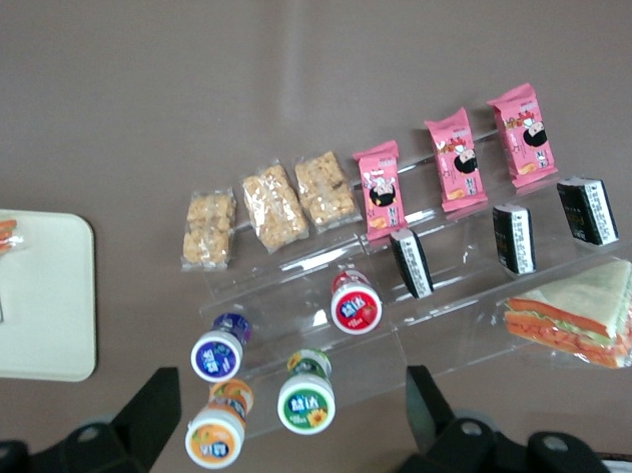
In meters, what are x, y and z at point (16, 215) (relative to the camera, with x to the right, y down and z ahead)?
(-0.451, -0.032, 0.582)

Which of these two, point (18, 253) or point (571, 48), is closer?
point (571, 48)

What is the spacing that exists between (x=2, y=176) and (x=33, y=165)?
51 millimetres

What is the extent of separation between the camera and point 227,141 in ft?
1.84

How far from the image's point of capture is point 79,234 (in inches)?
23.00

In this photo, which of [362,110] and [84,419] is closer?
[362,110]

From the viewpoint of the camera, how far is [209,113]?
1.827 ft

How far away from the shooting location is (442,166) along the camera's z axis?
49.5 cm

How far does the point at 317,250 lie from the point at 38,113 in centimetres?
45.3

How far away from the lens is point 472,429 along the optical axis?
0.306 ft

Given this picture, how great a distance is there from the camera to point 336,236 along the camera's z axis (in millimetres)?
574

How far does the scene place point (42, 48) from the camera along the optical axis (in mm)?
550

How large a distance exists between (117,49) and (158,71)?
0.07m

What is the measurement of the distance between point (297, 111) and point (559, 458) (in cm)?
52.8

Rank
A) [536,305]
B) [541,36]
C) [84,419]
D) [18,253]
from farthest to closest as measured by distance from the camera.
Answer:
1. [84,419]
2. [18,253]
3. [541,36]
4. [536,305]

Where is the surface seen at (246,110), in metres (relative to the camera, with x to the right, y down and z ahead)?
(-0.099, -0.181, 0.555)

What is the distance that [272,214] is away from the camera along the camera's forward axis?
1.763 feet

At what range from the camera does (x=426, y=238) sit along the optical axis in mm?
573

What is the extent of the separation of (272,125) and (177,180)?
0.16m

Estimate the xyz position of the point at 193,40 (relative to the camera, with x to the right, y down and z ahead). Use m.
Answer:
(-0.172, -0.277, 0.543)

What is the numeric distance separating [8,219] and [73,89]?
0.22m

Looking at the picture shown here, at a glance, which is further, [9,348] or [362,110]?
[9,348]

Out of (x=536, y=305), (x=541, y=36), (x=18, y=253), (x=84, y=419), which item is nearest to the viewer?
(x=536, y=305)
